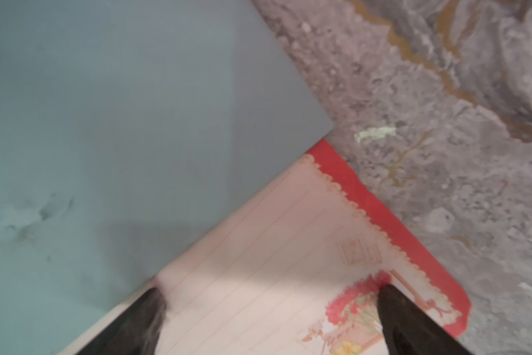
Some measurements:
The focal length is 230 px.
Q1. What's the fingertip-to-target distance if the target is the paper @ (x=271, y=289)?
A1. 0.4 cm.

